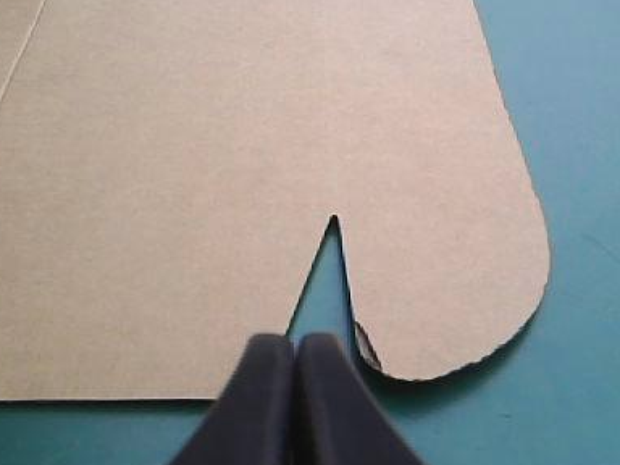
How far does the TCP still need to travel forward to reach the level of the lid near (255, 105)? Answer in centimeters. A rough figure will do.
It's 32 cm.
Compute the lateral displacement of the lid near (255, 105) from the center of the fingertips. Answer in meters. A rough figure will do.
Approximately 0.02 m to the left.
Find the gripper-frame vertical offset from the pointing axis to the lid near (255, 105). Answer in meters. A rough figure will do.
The gripper should go 0.04 m down.
